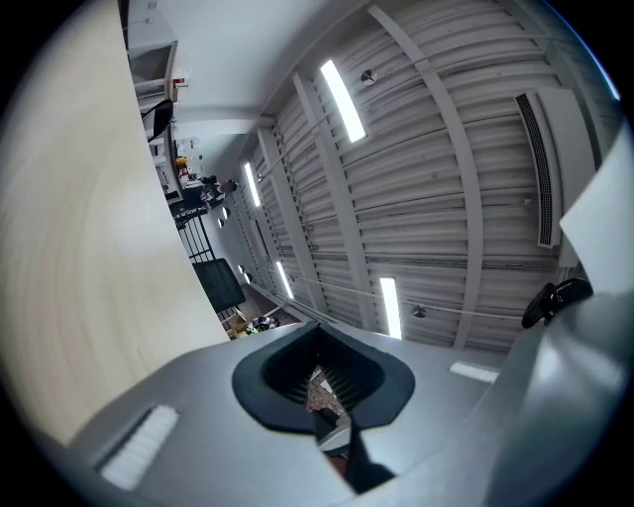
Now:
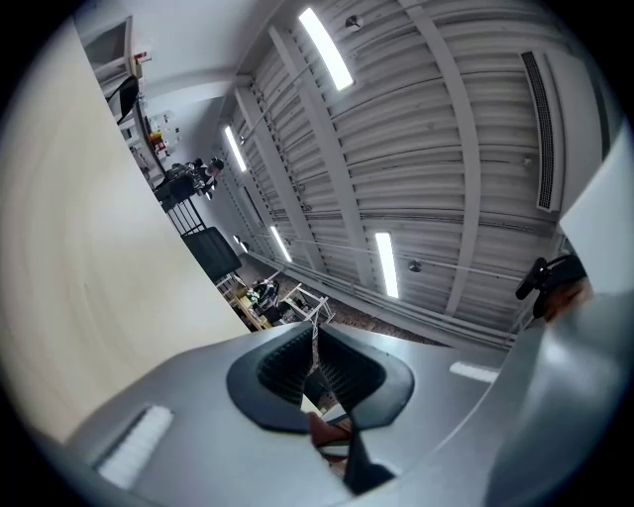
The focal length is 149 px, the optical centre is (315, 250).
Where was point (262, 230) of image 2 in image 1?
[267, 263]
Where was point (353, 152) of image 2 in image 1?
[361, 198]
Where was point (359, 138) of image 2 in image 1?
[367, 186]
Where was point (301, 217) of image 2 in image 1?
[307, 255]
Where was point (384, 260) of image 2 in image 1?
[388, 305]
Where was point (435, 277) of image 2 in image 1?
[439, 322]
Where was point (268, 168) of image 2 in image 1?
[281, 206]
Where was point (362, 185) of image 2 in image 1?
[368, 230]
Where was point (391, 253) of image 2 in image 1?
[396, 297]
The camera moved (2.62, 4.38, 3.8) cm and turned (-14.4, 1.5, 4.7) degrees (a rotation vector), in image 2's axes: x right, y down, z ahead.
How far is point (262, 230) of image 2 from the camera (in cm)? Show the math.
Match in image 1: (267, 263)
Lens distortion: small
With the camera's turn undone = (267, 263) rotated by (14.4, -1.5, -4.7) degrees = (262, 229)
Parallax in y = 229 - 230 = -1 px, too small to triangulate
Depth ≈ 487.5 cm
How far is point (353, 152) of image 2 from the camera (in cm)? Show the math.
Match in image 1: (361, 198)
Lens distortion: too large to triangulate
Depth ≈ 196.8 cm
